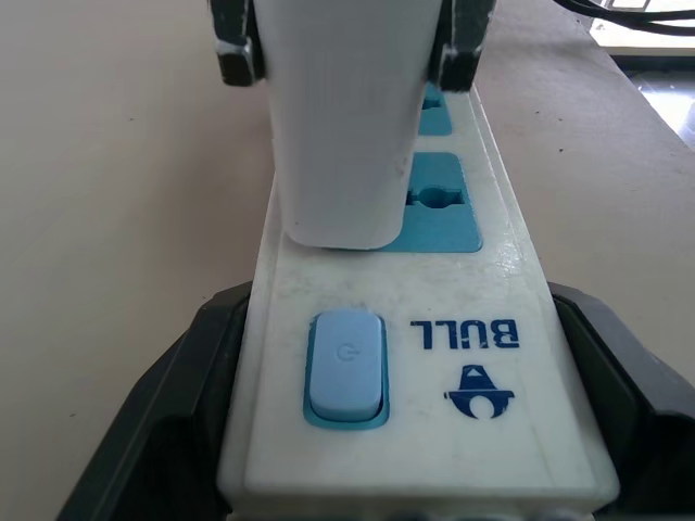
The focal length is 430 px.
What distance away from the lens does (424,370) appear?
0.240 ft

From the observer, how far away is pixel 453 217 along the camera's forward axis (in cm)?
9.6

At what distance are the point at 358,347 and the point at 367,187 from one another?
28 millimetres

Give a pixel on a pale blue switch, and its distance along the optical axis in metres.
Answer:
[345, 364], 0.070 metres

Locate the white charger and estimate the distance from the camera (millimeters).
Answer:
[339, 118], 64 millimeters

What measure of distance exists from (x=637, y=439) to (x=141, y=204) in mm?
143

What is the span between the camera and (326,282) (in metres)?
0.085

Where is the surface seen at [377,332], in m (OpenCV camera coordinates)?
(0.005, 0.012, 0.074)

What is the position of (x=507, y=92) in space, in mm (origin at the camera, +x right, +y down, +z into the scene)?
(72, -76, 190)

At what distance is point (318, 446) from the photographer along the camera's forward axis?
0.065 m

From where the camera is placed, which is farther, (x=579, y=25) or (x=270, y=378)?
(x=579, y=25)

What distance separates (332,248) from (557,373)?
0.048 meters

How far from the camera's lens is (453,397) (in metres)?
0.070

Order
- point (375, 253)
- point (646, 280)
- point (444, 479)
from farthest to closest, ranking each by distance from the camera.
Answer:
point (646, 280) → point (375, 253) → point (444, 479)

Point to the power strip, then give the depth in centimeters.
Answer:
[436,359], 7.4 centimeters

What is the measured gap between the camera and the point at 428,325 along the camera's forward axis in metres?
0.079

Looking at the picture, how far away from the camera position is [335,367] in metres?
0.070

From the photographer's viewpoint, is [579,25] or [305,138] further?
[579,25]

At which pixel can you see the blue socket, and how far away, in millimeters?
[444,201], 104 millimeters

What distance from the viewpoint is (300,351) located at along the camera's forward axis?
0.076 metres
